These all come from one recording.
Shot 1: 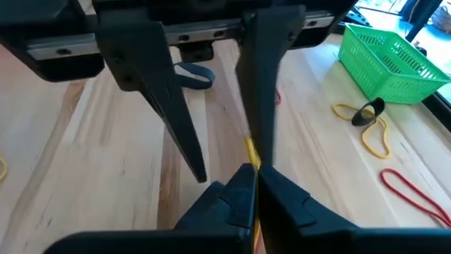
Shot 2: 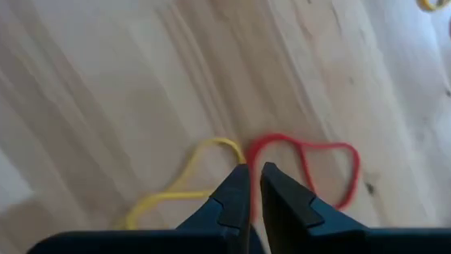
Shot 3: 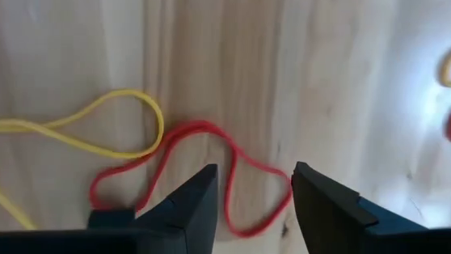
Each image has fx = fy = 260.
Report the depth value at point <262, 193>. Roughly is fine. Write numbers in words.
fifteen centimetres
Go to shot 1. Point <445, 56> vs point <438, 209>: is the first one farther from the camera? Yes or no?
yes
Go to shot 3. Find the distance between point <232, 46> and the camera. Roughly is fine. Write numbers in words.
twelve centimetres
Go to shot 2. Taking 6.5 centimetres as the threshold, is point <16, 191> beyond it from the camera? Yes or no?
yes
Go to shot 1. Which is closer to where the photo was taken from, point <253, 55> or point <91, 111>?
point <253, 55>
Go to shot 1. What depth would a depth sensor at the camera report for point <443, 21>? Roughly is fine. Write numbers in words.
three hundred fifty-five centimetres
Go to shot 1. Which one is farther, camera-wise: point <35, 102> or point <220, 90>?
point <220, 90>
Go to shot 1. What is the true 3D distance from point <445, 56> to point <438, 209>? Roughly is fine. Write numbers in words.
three hundred eighty-four centimetres
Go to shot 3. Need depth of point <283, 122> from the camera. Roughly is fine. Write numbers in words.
fourteen centimetres
